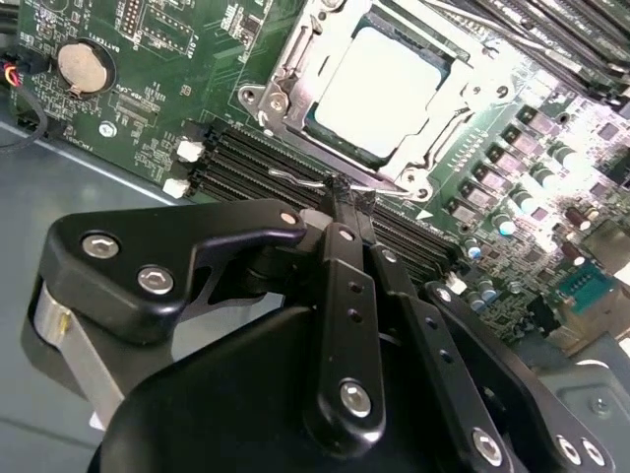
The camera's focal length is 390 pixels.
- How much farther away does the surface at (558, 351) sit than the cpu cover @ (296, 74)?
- 5 centimetres.
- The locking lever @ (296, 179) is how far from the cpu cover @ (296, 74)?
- 5 centimetres.
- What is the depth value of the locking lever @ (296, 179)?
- 19 centimetres.
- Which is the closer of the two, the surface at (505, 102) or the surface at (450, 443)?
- The surface at (450, 443).
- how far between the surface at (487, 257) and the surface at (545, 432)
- 14 centimetres.
